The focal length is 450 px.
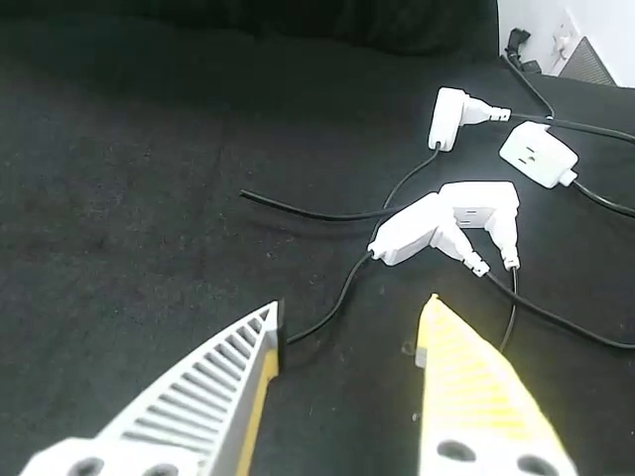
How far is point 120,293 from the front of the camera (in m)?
0.256

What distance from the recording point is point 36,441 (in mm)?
208

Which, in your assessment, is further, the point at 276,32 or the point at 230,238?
the point at 276,32

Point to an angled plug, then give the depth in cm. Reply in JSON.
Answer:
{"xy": [448, 110], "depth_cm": 34.3}

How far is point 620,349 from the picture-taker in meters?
0.268

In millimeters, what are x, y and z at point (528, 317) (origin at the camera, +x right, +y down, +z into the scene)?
(134, 52, 275)

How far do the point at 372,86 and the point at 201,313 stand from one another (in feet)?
0.819

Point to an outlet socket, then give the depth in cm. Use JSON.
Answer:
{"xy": [536, 153], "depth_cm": 33.5}

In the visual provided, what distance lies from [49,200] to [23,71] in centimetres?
14.1

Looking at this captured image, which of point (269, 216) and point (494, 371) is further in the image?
point (269, 216)

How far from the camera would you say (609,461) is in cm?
23.0

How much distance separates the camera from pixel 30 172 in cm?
29.9

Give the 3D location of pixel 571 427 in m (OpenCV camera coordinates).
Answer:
(0.140, 0.103, 0.239)

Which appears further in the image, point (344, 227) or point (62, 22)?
point (62, 22)

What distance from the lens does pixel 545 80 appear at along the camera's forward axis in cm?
42.5

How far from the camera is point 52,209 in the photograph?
283 mm

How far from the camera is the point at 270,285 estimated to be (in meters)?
0.268

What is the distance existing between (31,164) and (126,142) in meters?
0.062

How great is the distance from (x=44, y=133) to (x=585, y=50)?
1.336m
